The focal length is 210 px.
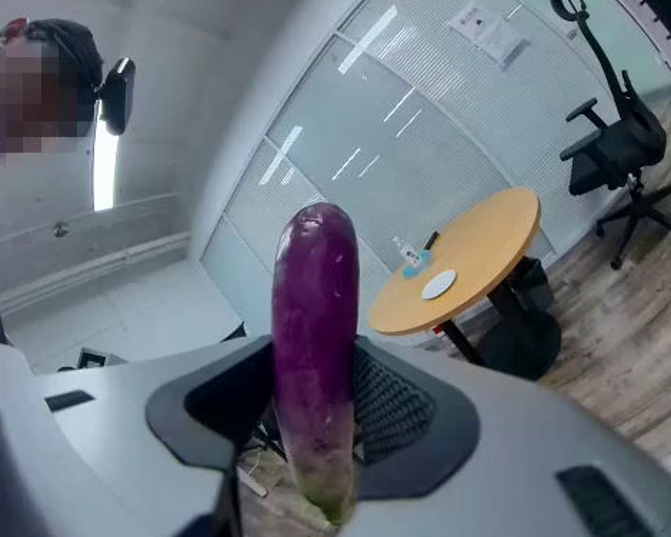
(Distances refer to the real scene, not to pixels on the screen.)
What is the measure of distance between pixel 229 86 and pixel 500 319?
3223mm

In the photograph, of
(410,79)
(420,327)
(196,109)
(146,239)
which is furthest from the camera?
(146,239)

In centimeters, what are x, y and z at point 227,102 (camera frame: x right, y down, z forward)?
(-113.8, -175.3, 170.9)

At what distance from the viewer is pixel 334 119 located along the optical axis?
55.96 inches

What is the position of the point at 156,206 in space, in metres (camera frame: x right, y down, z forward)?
(-2.766, -0.880, 2.594)

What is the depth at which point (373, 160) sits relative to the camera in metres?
1.452

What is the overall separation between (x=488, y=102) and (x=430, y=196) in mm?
753

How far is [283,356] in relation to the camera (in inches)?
3.80

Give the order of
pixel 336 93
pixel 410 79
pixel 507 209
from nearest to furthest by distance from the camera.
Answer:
pixel 507 209, pixel 410 79, pixel 336 93

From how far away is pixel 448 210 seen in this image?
4.562 ft

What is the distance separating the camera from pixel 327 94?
4.441ft

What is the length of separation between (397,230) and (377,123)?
808 millimetres

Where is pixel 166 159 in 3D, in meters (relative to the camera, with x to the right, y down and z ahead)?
(-2.382, -1.475, 2.252)

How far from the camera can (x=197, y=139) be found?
2071 millimetres

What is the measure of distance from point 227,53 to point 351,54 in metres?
1.514

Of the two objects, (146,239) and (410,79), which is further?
(146,239)

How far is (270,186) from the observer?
6.269ft

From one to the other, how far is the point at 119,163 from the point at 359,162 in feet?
9.530

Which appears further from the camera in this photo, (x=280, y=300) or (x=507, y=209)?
(x=507, y=209)

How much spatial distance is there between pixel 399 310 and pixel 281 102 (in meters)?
1.851

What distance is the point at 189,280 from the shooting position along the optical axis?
2.814m

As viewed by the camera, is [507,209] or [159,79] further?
[159,79]

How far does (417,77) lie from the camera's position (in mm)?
1079
